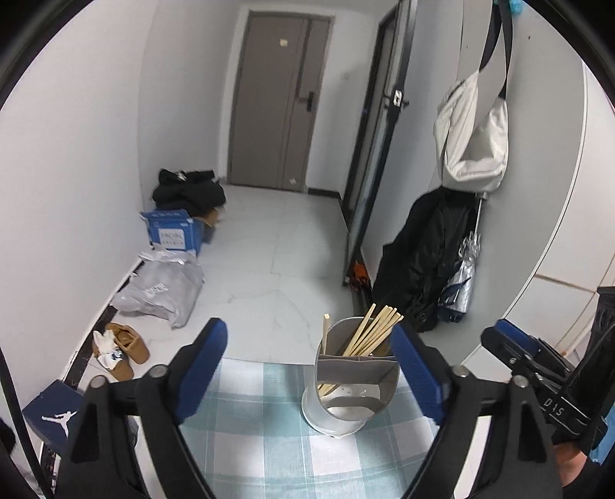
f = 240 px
Prompt: Is the distance from the camera to pixel <497, 161> smaller than the distance from the camera to pixel <260, 224>?
Response: yes

Prompt: Could you tell me how far apart pixel <260, 224> and pixel <226, 175> really are? I need it in m. Just the number.
Response: 1.01

Prompt: Tell me the distance between pixel <336, 308> and pixel <331, 165>. I need it in m. Just the number.
Response: 1.67

Prompt: what is distance of pixel <336, 308> to the camera
I need it in m. Just the number.
Response: 1.13

Prompt: Could you estimate how far pixel <204, 165> is from the camera? I need it in m. Just the number.
Response: 1.82

Prompt: Please tell me the depth of pixel <226, 175> as seen from the camera. I need it in m. Just the number.
Response: 2.31

Prompt: How far does the camera sit from pixel <180, 275>? I need it in m. Just the number.
Response: 0.94

Prompt: At what distance from the camera does pixel <331, 165> appear? I need it in m. Just the number.
Response: 2.27

